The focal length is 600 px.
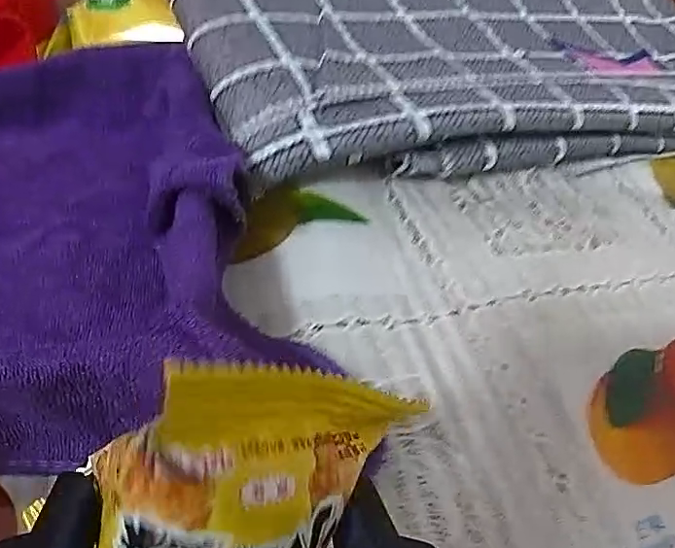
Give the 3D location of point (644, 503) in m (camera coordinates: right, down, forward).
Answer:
(0.091, 0.061, 0.147)

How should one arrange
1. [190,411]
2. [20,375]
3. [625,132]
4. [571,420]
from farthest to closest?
1. [625,132]
2. [571,420]
3. [20,375]
4. [190,411]

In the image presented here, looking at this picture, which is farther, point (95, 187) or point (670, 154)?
point (670, 154)

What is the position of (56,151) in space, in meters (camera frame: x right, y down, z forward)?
(-0.129, -0.061, 0.256)

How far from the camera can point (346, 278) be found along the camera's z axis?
0.205 m

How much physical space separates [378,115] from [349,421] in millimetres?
158

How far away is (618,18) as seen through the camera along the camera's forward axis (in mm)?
340

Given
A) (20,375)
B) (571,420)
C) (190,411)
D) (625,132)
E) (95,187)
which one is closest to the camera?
(190,411)

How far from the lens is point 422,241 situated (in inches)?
8.86

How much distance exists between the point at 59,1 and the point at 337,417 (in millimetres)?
376

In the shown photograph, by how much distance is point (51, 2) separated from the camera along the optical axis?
1.073 ft

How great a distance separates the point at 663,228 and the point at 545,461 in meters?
0.149

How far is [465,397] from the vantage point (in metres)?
0.172

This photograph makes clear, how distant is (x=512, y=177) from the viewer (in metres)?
0.266

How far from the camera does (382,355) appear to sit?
0.599 ft

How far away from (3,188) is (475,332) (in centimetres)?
20.7

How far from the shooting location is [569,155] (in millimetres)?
274

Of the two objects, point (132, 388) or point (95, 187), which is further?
point (95, 187)

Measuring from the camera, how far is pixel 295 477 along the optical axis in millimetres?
92

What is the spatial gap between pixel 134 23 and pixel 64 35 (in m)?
0.044

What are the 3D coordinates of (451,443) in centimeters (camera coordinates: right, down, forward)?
(3.3, 4.6, 16.0)

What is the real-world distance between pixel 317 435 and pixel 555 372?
11.0 cm

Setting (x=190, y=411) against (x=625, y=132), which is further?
(x=625, y=132)
